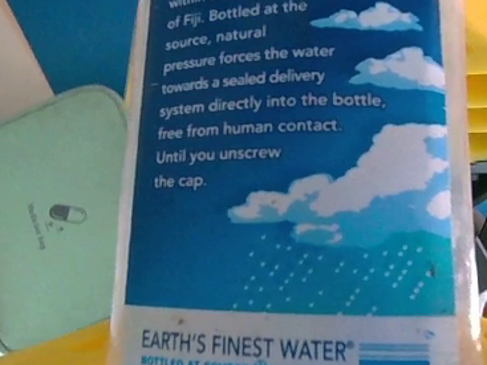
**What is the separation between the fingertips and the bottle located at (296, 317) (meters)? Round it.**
0.04

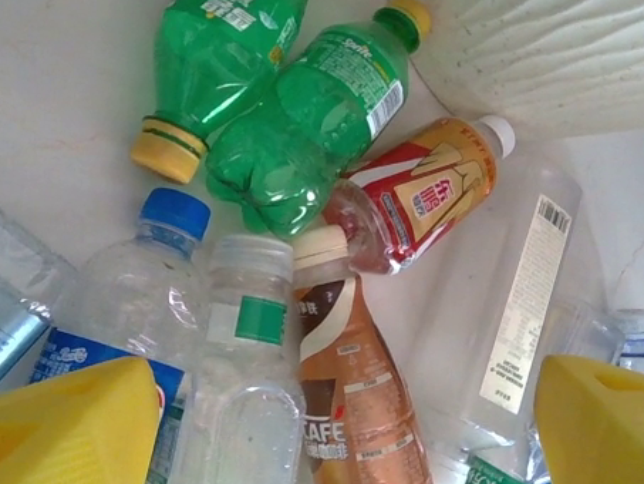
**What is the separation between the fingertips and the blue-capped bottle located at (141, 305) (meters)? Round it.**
0.15

